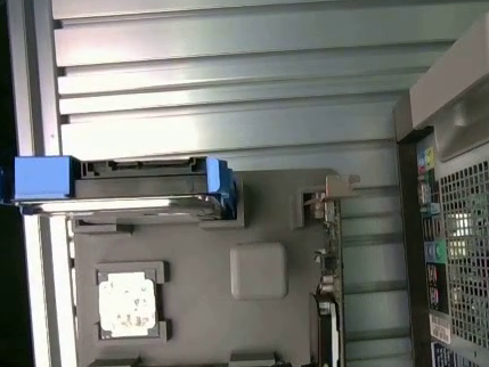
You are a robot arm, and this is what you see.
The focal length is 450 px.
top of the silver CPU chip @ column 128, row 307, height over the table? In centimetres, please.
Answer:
2.0
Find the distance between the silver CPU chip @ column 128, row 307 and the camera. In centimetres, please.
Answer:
34.9
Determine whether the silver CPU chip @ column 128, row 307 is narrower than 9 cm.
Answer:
Yes
